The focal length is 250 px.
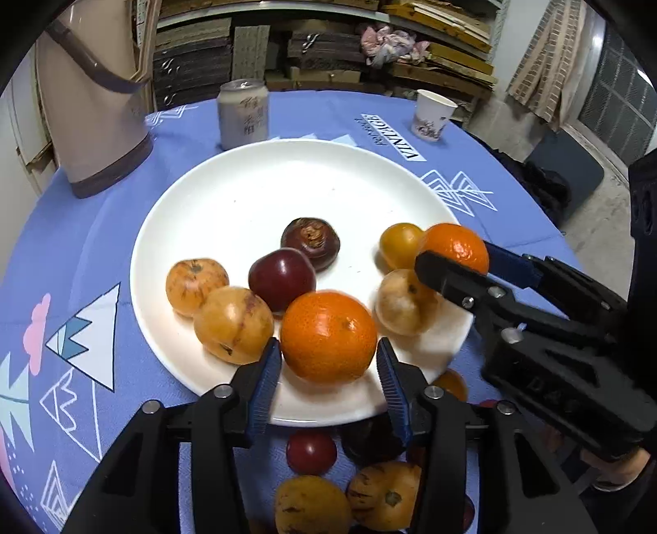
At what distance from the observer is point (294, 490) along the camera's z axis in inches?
3.41

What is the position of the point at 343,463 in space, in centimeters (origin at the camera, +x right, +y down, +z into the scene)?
(0.8, 10.8, 12.0)

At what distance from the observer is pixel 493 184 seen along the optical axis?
1.077 ft

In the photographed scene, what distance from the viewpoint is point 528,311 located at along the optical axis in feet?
0.237

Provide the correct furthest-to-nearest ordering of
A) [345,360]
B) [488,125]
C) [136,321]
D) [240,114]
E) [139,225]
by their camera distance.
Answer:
[488,125] → [240,114] → [139,225] → [136,321] → [345,360]

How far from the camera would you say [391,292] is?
0.483 feet

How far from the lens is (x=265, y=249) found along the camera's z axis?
19.2 centimetres

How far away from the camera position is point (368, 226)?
218 mm

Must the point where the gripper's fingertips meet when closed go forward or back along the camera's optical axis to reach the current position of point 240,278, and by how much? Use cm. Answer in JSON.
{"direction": "forward", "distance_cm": 4.5}

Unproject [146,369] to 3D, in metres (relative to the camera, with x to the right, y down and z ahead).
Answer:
(-0.125, 0.061, 0.131)

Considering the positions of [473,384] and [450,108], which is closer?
[473,384]

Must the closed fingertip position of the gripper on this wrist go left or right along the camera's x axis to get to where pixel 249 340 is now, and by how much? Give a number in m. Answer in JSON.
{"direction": "left", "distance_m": 0.038}

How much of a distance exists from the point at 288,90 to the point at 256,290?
1294mm

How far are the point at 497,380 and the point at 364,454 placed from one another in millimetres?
84

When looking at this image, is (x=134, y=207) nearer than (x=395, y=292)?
No

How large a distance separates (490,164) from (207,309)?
0.502 m

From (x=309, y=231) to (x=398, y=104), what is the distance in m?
0.514

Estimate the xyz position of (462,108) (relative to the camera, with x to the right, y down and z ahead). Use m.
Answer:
(0.819, -1.053, 1.127)

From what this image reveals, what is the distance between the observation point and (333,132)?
0.334 m

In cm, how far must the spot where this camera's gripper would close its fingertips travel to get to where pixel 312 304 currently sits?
3.5

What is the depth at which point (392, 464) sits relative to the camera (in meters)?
0.104

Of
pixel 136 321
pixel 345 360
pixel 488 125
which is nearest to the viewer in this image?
pixel 345 360

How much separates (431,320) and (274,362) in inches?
3.81

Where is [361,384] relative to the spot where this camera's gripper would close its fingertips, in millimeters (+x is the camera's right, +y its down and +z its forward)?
(18, 24, 1)

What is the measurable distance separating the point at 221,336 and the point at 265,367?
35 mm

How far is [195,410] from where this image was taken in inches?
2.47
